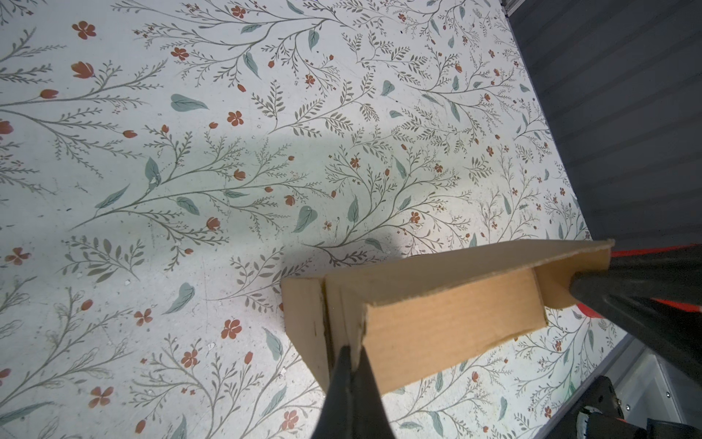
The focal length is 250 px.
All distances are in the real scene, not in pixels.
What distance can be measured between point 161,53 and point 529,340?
1.900 feet

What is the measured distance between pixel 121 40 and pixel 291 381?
0.350 m

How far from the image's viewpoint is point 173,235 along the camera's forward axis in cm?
22.4

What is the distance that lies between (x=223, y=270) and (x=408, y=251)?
213 millimetres

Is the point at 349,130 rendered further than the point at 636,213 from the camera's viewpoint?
No

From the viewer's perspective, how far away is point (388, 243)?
1.018 ft

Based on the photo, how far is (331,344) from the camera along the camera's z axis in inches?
4.07

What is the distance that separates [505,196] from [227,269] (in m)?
0.430

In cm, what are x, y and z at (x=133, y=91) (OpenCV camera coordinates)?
(-20.8, -11.4, 23.4)

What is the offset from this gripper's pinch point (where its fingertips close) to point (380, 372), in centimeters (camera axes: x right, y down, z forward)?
(1.4, 1.6, 2.1)

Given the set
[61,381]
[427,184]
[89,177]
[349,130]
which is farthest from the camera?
[427,184]

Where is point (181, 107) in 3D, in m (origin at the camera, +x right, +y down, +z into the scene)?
(-0.171, -0.106, 0.248)

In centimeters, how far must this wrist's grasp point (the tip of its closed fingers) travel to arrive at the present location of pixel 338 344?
0.7

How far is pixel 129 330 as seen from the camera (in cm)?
19.8

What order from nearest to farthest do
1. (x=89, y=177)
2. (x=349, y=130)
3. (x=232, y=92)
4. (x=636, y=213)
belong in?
(x=89, y=177) < (x=232, y=92) < (x=349, y=130) < (x=636, y=213)

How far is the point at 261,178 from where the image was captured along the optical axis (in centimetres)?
26.5

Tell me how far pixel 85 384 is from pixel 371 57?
44.7 cm

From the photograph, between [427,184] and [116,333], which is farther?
[427,184]

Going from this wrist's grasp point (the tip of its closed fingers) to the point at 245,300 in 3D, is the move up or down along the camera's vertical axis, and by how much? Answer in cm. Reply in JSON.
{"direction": "down", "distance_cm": 2.2}

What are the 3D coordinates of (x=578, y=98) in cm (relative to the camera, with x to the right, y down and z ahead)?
(49.0, -24.4, 53.0)

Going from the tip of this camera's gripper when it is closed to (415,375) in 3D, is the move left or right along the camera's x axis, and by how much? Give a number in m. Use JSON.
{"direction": "right", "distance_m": 0.033}

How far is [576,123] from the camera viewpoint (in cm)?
54.2

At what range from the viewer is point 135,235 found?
0.213 meters

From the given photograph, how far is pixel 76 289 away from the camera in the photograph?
0.192 metres

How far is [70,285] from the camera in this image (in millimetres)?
191

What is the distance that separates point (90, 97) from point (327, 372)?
0.984ft

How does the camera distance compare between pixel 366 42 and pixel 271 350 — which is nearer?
pixel 271 350
